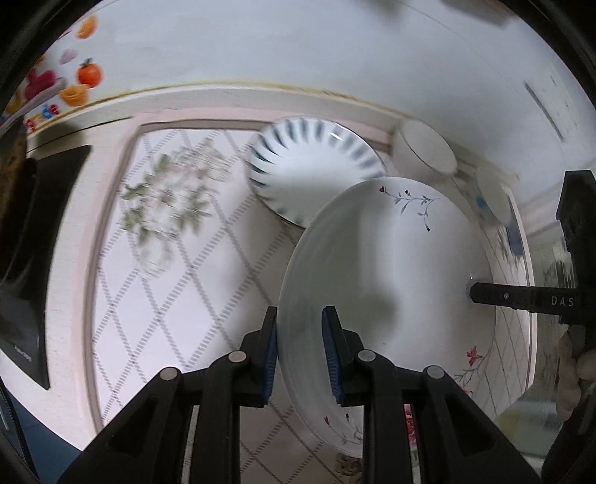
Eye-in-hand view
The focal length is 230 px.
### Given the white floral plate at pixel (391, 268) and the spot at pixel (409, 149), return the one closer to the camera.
white floral plate at pixel (391, 268)

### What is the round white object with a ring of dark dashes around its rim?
A plate or shallow dish

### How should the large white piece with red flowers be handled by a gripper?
Grip it gently by the rim and keep it steady so it doesn't slip or chip.

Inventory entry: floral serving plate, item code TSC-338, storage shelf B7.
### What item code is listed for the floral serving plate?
The item code listed is TSC-338.

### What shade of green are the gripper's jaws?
They're black, not green.

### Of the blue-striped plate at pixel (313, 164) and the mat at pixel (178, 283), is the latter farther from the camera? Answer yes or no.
no

